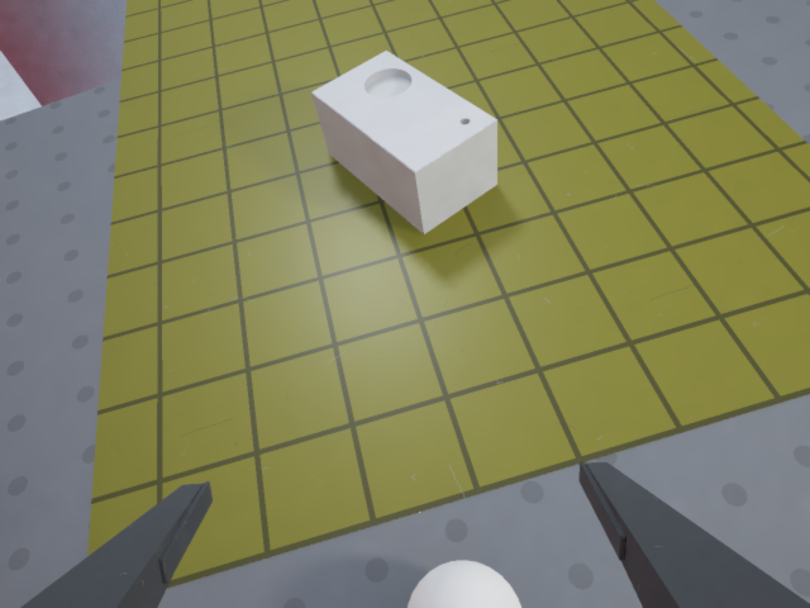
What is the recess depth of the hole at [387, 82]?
0.5 centimeters
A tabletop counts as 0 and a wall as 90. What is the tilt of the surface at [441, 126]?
0°
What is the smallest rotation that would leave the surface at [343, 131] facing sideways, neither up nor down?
0°
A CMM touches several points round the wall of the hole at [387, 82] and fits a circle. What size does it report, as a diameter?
2.8 centimeters
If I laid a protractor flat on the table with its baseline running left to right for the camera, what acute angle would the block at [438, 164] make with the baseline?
52°
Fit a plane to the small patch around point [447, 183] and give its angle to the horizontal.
90°
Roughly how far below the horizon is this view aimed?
54°
